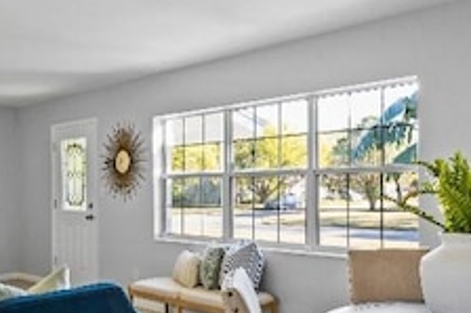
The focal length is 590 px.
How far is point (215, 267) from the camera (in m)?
4.684
